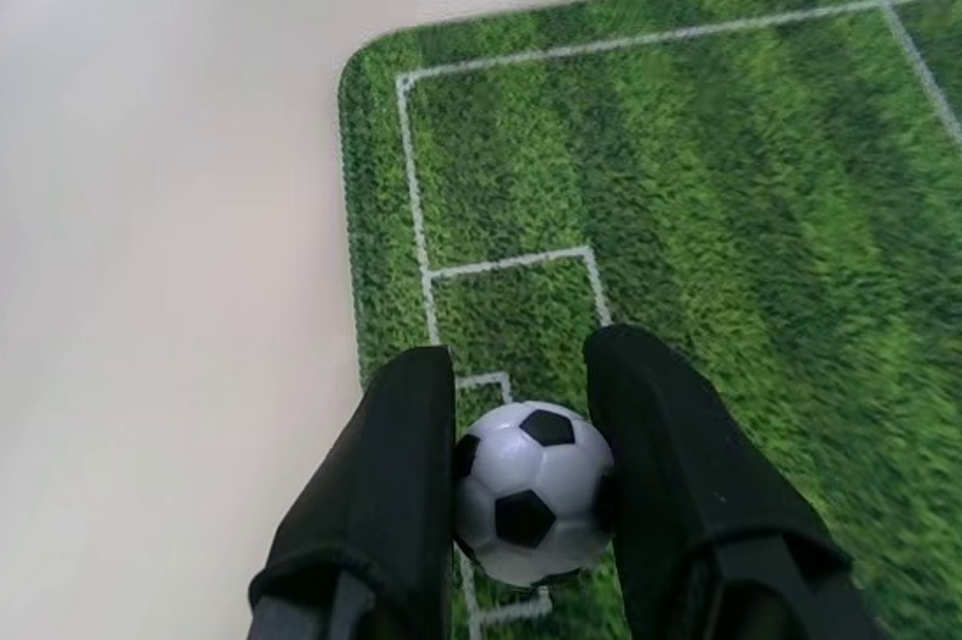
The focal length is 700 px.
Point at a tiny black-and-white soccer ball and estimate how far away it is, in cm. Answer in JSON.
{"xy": [533, 496], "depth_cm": 7.8}
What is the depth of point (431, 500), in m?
0.07
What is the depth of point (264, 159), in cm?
14.3
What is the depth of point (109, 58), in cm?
15.5
